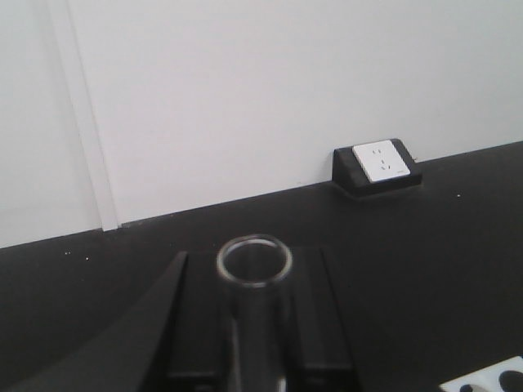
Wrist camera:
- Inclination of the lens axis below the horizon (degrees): 28°
